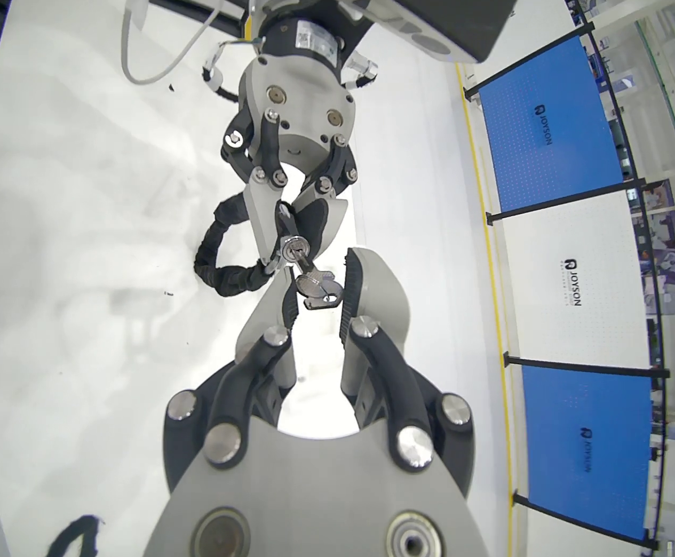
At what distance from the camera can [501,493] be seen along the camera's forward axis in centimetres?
240.7

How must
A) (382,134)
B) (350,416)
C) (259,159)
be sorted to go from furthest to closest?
(382,134) → (350,416) → (259,159)

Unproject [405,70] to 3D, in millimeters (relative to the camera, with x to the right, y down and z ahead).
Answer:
(584, -1792, 2066)

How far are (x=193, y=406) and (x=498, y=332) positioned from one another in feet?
10.416

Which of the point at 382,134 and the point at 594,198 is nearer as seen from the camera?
the point at 382,134

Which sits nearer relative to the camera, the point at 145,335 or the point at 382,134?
the point at 145,335

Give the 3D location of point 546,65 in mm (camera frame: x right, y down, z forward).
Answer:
(2183, -2207, 2370)

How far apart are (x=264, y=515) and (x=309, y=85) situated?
0.202 m

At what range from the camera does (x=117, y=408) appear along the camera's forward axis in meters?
0.311

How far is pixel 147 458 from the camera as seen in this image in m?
0.327

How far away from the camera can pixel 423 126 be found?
7.056 feet

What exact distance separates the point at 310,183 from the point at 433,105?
9.293ft

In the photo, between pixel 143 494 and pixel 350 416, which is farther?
pixel 350 416

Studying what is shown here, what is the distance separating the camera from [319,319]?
489 millimetres

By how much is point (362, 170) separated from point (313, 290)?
1.612m

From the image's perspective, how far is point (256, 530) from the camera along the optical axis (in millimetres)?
47

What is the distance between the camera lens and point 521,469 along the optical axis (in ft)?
8.663

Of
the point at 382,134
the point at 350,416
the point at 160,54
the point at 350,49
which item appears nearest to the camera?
the point at 350,49

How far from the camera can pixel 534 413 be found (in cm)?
251.6

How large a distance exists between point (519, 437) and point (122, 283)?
368.2cm

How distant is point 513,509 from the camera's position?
2.566 meters

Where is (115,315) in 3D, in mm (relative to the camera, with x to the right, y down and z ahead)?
(-294, 50, 316)

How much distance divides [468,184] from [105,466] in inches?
122.33
